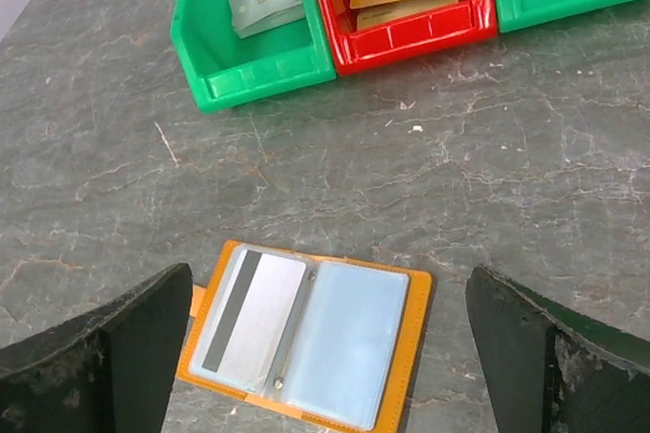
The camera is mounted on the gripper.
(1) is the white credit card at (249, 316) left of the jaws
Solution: Yes.
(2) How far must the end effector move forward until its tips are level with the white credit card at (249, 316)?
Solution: Approximately 3.0 inches.
